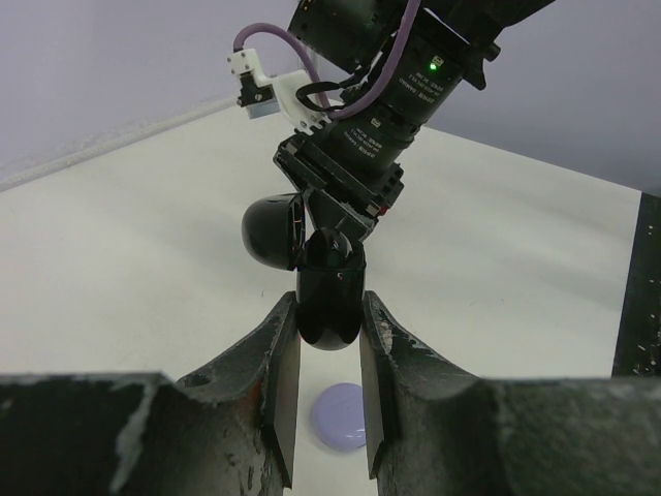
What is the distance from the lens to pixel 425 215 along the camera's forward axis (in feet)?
1.717

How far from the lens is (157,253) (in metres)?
0.439

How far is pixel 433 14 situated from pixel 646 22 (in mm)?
510

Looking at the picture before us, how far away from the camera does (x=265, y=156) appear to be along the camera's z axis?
62.9 centimetres

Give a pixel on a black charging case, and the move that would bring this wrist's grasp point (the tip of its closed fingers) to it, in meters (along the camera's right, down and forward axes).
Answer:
(331, 300), offset (0.001, -0.004, -0.030)

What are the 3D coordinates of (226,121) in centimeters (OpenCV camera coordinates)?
(-19.9, -22.7, 72.5)

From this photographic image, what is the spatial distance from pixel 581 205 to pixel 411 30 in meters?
0.438

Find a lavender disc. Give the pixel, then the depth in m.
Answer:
[341, 416], 0.288 m

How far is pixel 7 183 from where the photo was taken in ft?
1.712

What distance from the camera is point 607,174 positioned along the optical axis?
0.683 metres

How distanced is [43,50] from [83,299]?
34.4 centimetres

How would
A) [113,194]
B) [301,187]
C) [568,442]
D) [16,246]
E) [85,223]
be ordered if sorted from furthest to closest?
[113,194] → [85,223] → [16,246] → [301,187] → [568,442]

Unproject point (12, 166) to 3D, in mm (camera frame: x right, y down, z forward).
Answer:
(-426, -105, 523)

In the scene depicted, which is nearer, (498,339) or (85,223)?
(498,339)

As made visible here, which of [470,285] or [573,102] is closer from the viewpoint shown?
[470,285]

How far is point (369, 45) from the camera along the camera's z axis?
0.263 meters

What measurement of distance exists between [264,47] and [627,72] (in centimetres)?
63.3

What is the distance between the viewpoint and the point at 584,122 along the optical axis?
26.18 inches

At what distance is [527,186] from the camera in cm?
59.7
